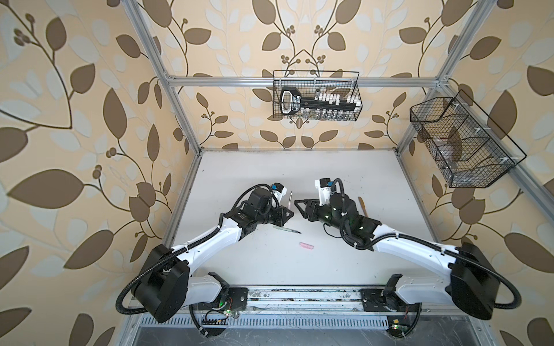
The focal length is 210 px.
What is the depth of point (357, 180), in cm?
108.8
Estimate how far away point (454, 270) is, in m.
0.42
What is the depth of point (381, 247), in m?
0.54
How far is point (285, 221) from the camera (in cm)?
77.0
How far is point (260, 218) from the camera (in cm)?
68.5
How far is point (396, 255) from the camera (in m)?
0.52
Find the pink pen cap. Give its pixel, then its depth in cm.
(304, 244), 87.6 cm
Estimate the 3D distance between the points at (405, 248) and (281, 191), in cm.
41.2
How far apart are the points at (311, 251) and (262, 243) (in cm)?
43.7
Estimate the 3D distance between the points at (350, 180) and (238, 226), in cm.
69.6
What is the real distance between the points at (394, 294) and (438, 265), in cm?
25.5
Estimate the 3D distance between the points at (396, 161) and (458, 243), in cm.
48.5
